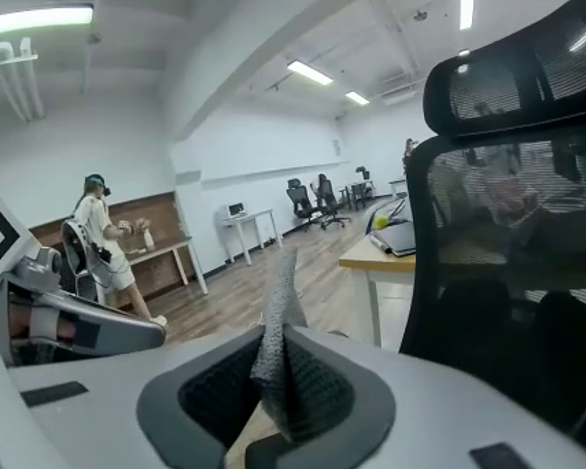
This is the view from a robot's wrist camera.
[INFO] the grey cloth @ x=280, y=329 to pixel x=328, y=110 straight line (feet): 21.3
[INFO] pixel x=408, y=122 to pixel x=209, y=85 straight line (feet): 16.8
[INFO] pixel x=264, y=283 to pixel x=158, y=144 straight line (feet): 8.0
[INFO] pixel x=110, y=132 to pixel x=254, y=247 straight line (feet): 9.8
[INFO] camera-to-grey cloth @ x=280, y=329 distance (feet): 0.3
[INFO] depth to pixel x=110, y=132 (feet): 6.4
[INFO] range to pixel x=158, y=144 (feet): 8.1
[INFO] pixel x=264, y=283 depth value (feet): 7.8
